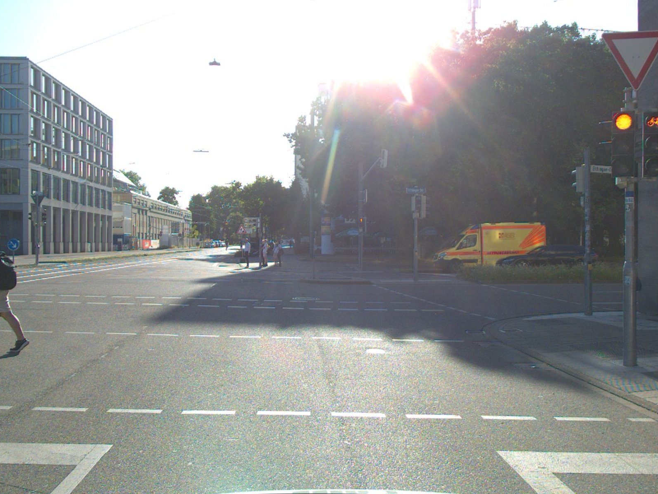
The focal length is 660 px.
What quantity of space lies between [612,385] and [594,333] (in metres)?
3.85

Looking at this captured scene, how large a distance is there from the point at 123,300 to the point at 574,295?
12.9 metres

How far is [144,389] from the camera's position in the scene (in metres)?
6.98

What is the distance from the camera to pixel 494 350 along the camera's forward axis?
34.0ft

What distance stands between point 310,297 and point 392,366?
33.9 ft

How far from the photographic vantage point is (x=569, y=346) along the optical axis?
10442mm

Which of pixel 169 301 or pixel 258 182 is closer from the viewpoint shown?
pixel 169 301

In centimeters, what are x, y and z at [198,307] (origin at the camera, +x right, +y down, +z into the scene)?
(-311, 138, 1575)

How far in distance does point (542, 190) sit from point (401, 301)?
1111 inches

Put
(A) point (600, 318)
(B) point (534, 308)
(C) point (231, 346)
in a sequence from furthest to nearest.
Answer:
(B) point (534, 308) → (A) point (600, 318) → (C) point (231, 346)

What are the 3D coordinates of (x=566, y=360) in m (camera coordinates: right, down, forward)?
(3.36, 1.53, 9.50)

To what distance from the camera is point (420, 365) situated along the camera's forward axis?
8934 mm

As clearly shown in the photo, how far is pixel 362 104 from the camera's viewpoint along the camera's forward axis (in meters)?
49.9

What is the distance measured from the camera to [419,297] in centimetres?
1953

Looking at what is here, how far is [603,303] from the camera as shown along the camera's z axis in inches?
702

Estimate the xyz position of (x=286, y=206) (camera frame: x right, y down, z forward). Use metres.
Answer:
(-4.83, -4.38, 75.58)

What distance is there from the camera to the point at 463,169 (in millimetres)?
41876

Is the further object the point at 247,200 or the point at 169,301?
the point at 247,200

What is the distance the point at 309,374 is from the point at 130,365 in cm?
228

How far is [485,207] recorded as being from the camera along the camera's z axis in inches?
1745

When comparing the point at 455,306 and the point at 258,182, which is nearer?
the point at 455,306

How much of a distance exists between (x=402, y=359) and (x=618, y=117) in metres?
4.17

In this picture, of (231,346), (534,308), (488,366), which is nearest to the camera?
(488,366)
